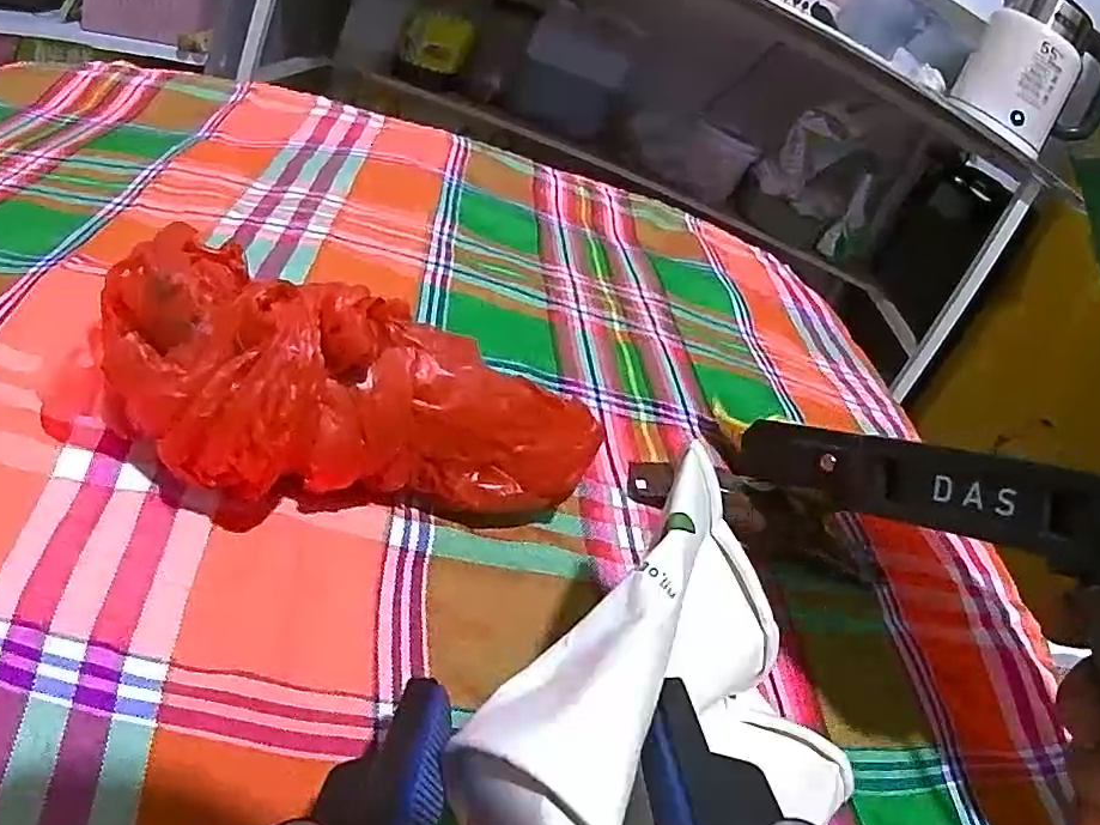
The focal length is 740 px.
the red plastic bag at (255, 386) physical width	4 cm
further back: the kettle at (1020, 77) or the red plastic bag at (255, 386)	The kettle
